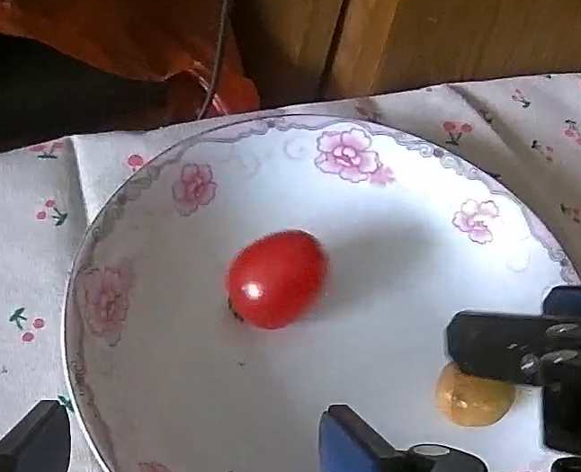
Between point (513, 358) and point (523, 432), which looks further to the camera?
point (523, 432)

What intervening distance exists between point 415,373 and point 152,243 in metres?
0.10

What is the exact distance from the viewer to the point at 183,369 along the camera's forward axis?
0.21 metres

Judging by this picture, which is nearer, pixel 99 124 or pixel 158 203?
pixel 158 203

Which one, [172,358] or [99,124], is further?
[99,124]

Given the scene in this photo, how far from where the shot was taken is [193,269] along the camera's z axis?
0.23 meters

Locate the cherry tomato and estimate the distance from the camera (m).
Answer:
(278,280), 0.217 m

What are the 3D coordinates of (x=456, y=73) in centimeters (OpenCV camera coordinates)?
(8.8, -8.5, 34.0)

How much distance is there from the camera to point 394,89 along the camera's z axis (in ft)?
1.10

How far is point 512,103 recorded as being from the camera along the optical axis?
338mm

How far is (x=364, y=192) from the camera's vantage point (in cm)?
26.5

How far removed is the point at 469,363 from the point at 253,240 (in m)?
0.10

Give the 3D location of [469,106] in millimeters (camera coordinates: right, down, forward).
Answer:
(89, -63, 320)

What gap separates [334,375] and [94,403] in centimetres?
8.3

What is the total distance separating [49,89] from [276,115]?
149 mm

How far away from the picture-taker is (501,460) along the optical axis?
20.7cm

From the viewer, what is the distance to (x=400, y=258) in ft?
0.84

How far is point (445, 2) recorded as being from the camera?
30.0cm
